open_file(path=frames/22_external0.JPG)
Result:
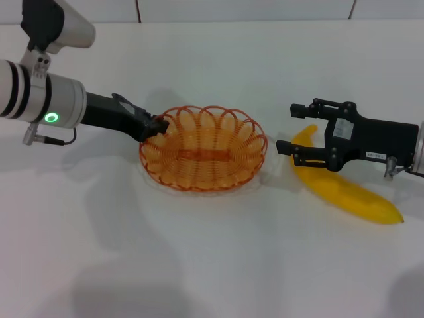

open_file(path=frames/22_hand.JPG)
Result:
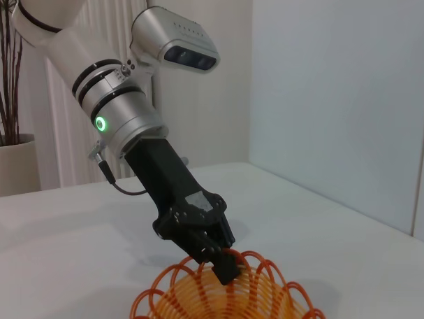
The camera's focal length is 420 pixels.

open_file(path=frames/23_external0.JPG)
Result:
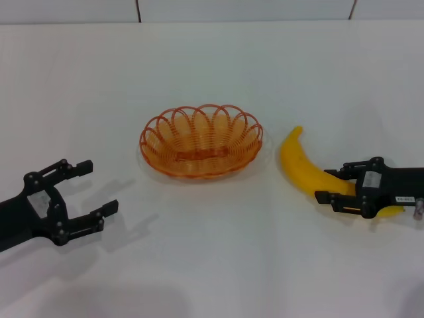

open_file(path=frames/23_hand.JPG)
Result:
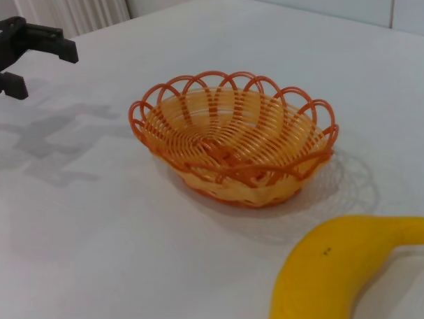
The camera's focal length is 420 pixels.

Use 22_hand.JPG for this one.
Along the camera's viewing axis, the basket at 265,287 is 33.2 cm out.
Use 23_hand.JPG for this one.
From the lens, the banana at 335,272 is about 20.7 cm away.
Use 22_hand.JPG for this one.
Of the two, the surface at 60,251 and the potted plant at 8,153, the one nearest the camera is the surface at 60,251.
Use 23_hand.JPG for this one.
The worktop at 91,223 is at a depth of 30.8 cm.
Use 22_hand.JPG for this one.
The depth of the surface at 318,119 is 66.3 cm.
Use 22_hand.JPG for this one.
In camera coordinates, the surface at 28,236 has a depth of 55.9 cm.
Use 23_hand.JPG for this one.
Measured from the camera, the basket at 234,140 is 35.4 cm away.
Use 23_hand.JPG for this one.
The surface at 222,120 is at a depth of 37.1 cm.
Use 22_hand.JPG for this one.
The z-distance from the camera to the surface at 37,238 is 55.3 cm.
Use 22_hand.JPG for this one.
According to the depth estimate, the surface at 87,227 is 58.2 cm from the camera.
